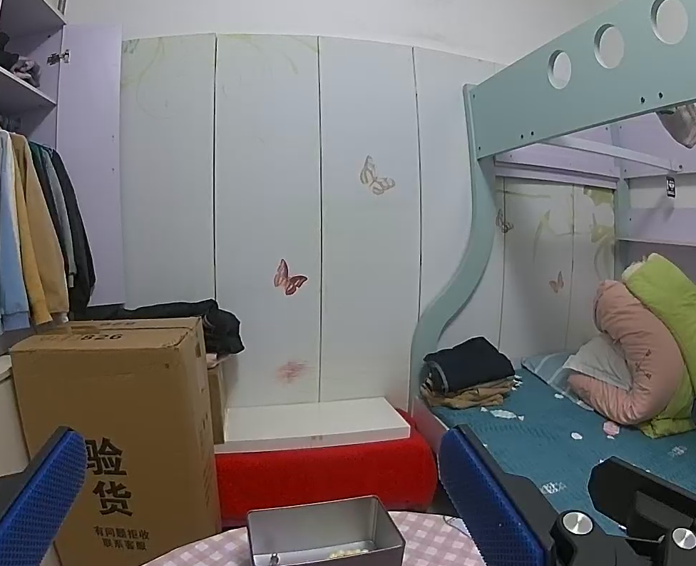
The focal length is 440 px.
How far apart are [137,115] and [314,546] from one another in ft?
5.17

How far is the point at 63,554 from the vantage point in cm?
85.5

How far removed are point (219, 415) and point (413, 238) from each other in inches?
38.92

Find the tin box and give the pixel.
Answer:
(325, 554)

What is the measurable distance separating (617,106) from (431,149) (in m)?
0.89

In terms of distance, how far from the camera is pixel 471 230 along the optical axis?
1.78 meters

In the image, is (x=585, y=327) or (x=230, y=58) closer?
(x=230, y=58)

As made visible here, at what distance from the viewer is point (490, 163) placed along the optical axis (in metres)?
1.75

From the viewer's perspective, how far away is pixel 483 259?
179.1 centimetres

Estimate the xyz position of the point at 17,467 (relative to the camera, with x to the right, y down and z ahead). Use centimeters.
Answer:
(-77.7, 44.6, 77.0)

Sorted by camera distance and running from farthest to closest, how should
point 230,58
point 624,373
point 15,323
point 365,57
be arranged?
1. point 365,57
2. point 230,58
3. point 624,373
4. point 15,323

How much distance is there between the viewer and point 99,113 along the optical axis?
1353 mm

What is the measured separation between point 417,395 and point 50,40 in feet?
6.76

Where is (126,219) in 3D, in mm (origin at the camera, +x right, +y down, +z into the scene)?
(-813, -247, 1483)

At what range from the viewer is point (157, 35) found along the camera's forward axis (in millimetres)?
1440

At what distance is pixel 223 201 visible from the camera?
5.144 ft

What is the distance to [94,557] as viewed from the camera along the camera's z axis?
87.1cm

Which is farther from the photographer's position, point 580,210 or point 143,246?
point 580,210
